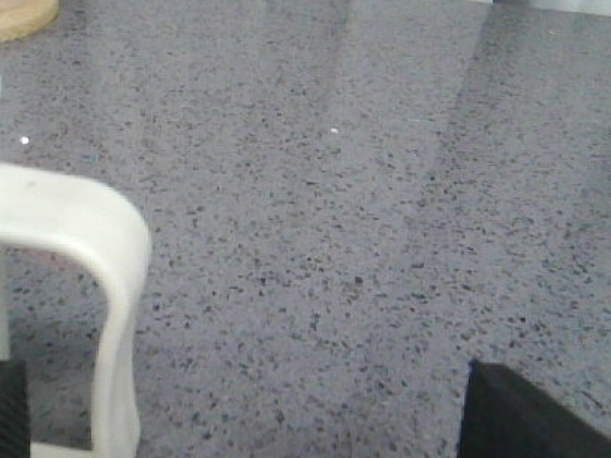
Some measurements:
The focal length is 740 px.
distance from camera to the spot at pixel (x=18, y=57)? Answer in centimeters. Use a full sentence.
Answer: The spot at pixel (x=18, y=57) lies at roughly 34.9 centimeters from the camera.
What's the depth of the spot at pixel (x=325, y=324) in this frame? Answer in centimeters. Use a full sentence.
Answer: The distance from the camera to the spot at pixel (x=325, y=324) is 22.7 centimeters.
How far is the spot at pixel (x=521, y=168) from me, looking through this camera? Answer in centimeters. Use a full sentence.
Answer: The camera sees the spot at pixel (x=521, y=168) at a depth of 33.1 centimeters.
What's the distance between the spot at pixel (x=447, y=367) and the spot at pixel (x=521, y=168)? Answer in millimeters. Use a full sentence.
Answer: Measured point to point, the spot at pixel (x=447, y=367) and the spot at pixel (x=521, y=168) are 139 millimeters apart.
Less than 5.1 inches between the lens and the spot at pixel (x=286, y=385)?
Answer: no
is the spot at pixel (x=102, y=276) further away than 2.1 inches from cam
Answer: yes
